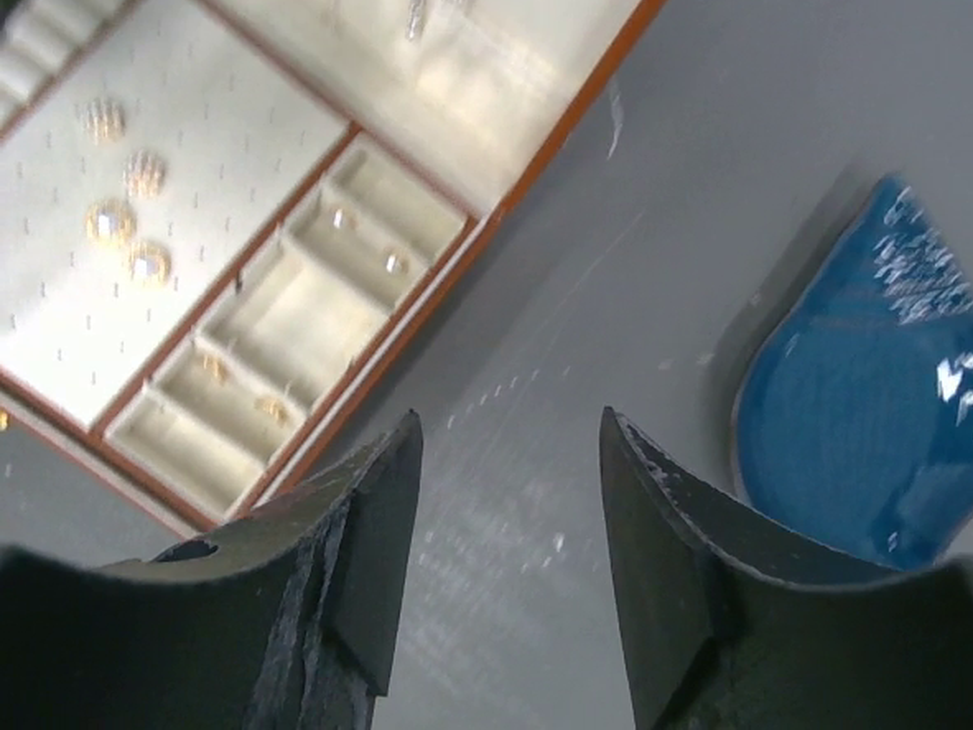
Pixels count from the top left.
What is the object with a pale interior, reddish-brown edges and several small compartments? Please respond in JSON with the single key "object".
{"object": "jewellery box"}
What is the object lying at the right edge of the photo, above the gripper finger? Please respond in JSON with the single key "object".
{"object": "glossy teardrop-shaped dish"}
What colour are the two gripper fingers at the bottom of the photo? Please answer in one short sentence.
The two gripper fingers are black.
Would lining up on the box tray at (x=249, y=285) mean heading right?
no
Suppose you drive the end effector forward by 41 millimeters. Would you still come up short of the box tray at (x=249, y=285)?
yes
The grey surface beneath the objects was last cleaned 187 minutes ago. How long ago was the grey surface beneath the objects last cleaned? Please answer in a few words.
187 minutes ago
